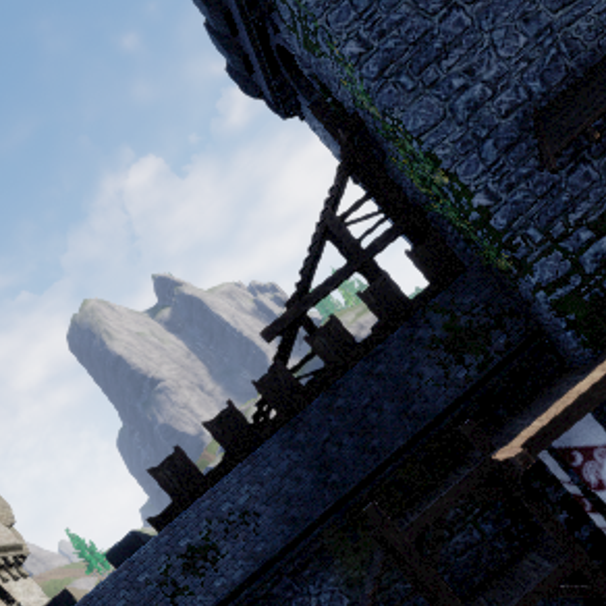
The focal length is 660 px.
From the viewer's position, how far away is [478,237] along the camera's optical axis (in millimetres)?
18002

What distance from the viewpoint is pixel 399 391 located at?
60.6ft

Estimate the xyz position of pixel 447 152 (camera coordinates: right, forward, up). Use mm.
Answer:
(3712, 17588, 3547)

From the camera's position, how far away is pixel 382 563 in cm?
1486

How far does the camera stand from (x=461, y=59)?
1791cm

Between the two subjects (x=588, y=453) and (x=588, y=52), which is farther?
(x=588, y=52)

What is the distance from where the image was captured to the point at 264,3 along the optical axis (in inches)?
823

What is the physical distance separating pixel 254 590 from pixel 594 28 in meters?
17.0

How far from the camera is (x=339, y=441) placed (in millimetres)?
18278

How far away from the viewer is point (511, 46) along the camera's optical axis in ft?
58.4

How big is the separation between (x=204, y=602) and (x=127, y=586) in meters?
2.18

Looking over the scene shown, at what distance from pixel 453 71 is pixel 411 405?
8.53 meters

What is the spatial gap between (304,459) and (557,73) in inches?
465

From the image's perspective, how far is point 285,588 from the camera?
1792 centimetres

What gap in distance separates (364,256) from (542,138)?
6.21m

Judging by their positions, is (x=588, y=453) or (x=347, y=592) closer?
(x=588, y=453)

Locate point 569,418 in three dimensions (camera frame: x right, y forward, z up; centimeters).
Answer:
(560, 1322, -244)

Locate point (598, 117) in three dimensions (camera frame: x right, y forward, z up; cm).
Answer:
(713, 1654, 423)

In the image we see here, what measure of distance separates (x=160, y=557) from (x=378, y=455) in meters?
6.72

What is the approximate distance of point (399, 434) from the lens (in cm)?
1820
